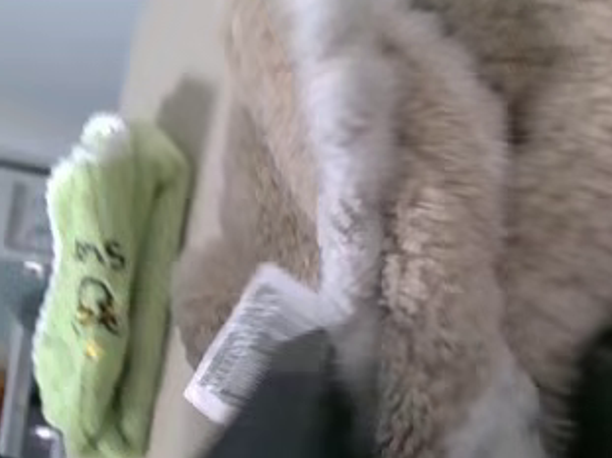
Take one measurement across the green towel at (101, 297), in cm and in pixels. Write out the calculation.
True span ≈ 16.4 cm
Endpoints: (77, 456), (128, 122)
Apparent span = √((128 - 77)² + (456 - 122)²) = 338 px
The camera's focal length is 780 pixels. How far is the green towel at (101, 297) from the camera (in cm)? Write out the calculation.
Depth = focal length × true span / apparent span = 780 × 16.4 / 338 = 37.8 cm
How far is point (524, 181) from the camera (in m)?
0.08
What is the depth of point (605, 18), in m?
0.08
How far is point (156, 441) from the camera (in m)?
0.37
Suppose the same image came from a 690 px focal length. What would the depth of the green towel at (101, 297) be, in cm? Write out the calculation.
Depth = focal length × true span / apparent span = 690 × 16.4 / 338 = 33.5 cm
